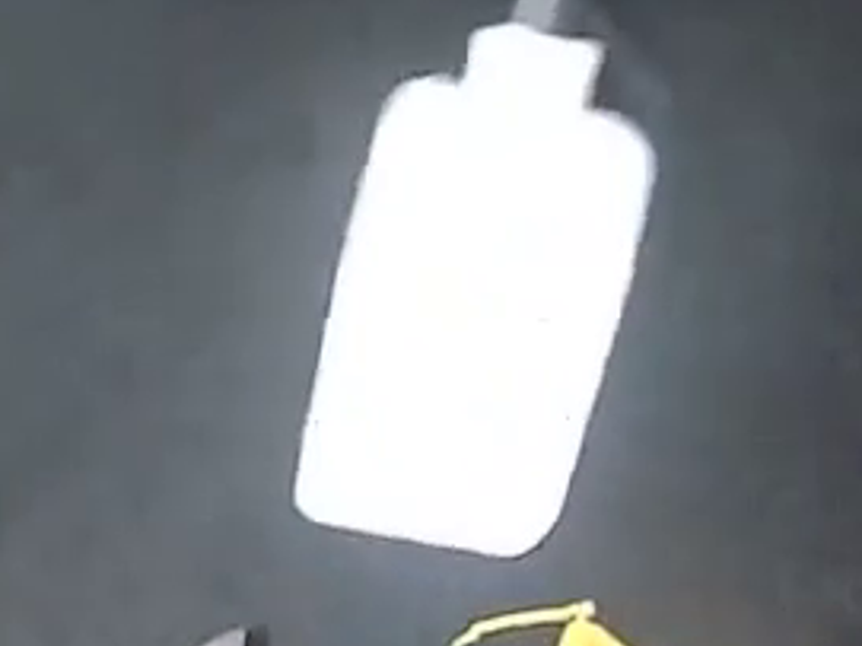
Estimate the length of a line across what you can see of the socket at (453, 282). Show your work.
Actual size ~ 3.5 cm
Endpoints: (343, 256), (618, 321)
Apparent size = sqrt((618 - 343)**2 + (321 - 256)**2) = 283 px
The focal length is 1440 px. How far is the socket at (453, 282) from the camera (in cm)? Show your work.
Distance from the camera = focal length * actual size / apparent size = 1440 * 3.5 / 283 = 17.8 cm
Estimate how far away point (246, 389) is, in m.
0.185
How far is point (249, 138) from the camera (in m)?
0.172
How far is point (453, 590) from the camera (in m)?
0.198
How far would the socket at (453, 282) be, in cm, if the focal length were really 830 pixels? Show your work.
Distance from the camera = focal length * actual size / apparent size = 830 * 3.5 / 283 = 10.3 cm
